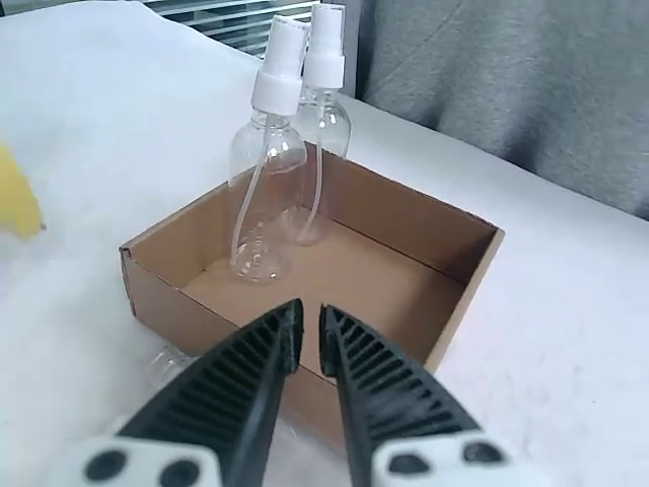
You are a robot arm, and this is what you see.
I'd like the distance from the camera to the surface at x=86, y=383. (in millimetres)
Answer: 222
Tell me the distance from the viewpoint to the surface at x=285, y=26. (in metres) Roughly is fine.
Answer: 0.21
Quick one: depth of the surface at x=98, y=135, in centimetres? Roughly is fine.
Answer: 39
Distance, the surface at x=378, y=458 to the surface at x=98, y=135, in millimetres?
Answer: 399
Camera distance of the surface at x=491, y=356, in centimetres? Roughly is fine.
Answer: 27
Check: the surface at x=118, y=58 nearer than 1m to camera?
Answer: Yes.
